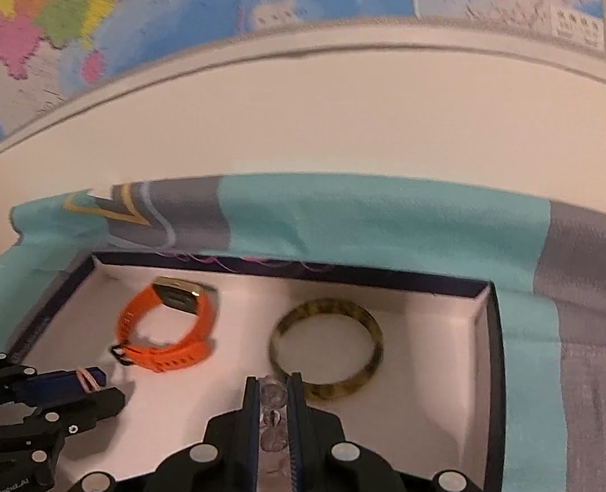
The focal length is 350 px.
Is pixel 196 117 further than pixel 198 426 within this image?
Yes

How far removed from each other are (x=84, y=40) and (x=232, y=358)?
31.4 cm

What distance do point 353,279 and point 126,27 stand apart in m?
0.271

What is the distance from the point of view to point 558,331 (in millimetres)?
158

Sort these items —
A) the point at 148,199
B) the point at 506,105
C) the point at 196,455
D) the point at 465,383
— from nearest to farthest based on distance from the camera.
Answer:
1. the point at 196,455
2. the point at 465,383
3. the point at 506,105
4. the point at 148,199

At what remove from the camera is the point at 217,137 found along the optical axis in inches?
10.64

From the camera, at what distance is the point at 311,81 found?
8.72 inches

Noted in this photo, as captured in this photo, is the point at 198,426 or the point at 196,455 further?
the point at 198,426

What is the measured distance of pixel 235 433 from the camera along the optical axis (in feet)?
0.255

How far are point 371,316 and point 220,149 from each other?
7.24 inches

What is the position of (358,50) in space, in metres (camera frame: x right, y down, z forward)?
(0.038, -0.128, 0.198)

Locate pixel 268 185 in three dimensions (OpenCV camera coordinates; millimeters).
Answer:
(-26, -48, 267)

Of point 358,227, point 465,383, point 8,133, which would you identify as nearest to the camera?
point 465,383

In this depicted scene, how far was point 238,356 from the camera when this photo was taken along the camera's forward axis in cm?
18.5

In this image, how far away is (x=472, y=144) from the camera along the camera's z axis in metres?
0.207

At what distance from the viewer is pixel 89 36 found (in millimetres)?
233

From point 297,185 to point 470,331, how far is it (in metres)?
0.159

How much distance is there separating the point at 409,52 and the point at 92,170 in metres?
0.340

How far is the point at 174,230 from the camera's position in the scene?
0.323 m

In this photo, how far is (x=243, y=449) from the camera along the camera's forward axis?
7.1 cm

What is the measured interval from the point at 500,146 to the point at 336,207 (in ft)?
0.418

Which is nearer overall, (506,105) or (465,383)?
(465,383)

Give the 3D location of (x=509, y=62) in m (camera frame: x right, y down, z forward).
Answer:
(0.129, -0.119, 0.166)
